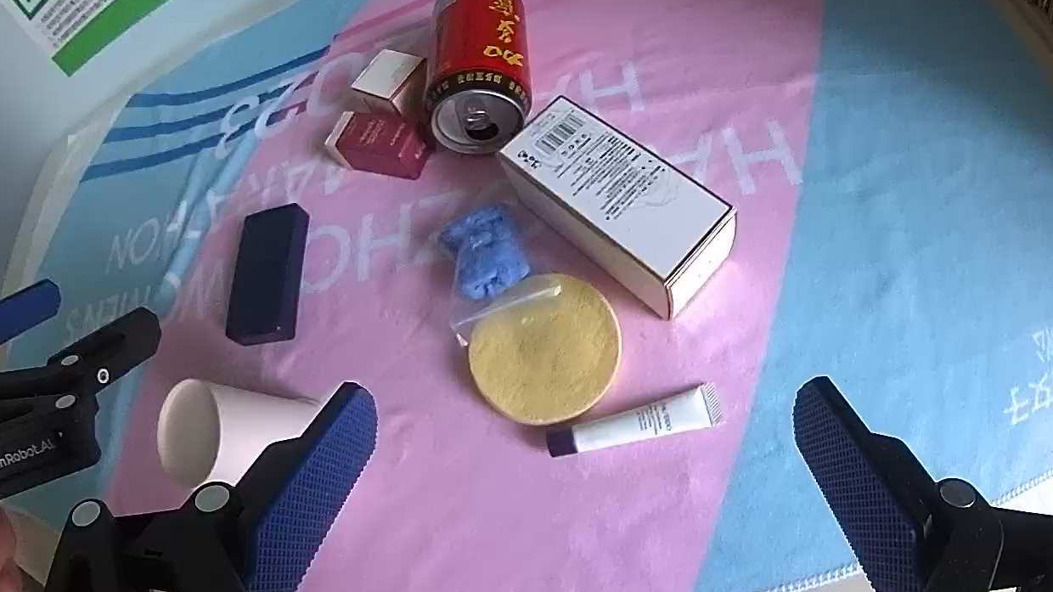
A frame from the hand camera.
(1) quick check: the dark blue box located at column 268, row 273 or the small tube located at column 638, row 421 closer to cam?
Solution: small tube
(2) quick check: the blue crumpled wad located at column 485, row 251 or the dark red box located at column 379, row 145 closer to cam?
Solution: blue crumpled wad
(3) quick check: the white cup located at column 226, row 430 or the red can located at column 481, row 56 closer to cam?
Solution: white cup
(4) quick check: the long white box located at column 621, row 200 or the small white box located at column 387, row 77 closer to cam?
Solution: long white box
(5) Kindly provide the distance between the red can located at column 481, row 56 and the small white box located at column 387, row 77. [m] Digits only.
Solution: 0.083
(6) Would you say the blue crumpled wad located at column 485, row 251 is wider than 0.058 m? (Y/N)
Solution: N
